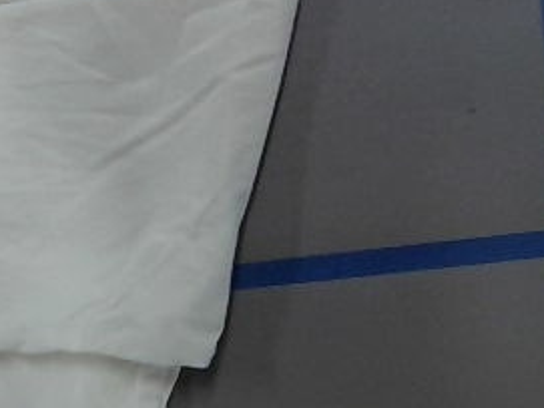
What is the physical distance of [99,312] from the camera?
355 mm

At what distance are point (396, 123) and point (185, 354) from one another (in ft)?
0.379

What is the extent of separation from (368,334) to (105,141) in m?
0.124

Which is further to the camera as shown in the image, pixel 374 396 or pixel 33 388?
pixel 33 388

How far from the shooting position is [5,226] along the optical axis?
0.370m

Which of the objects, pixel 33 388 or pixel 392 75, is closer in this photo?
pixel 392 75

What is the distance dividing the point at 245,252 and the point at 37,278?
0.083 meters

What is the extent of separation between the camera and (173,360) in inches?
13.43

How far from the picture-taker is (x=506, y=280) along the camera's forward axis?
1.097ft

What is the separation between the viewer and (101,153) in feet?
1.184

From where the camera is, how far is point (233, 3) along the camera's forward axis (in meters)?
0.349

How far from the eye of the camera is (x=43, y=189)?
36.7 centimetres

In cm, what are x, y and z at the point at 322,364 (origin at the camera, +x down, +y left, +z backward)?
(6.1, -1.9, -34.7)

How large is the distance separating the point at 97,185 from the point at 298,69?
0.291 ft

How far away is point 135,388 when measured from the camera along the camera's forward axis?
358 millimetres

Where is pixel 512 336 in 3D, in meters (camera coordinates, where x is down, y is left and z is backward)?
(0.048, -0.088, -0.333)

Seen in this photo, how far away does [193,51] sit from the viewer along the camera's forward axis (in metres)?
0.353

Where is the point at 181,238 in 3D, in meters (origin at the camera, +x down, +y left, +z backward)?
(0.013, 0.034, -0.347)

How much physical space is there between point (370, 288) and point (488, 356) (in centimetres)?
5.0

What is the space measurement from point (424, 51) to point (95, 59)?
125 millimetres
